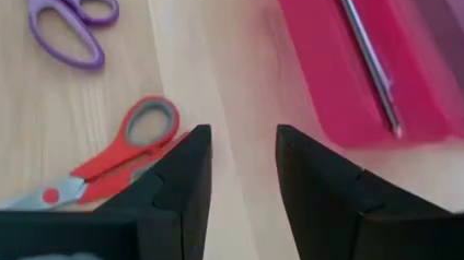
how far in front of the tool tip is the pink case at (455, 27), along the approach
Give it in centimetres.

27 centimetres

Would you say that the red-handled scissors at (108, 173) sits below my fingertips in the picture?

yes

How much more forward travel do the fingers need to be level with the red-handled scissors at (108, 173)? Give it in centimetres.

11 centimetres

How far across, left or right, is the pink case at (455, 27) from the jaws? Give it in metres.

0.25 metres right

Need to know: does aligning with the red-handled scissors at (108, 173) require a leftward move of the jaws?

yes

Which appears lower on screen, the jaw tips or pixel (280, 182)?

pixel (280, 182)

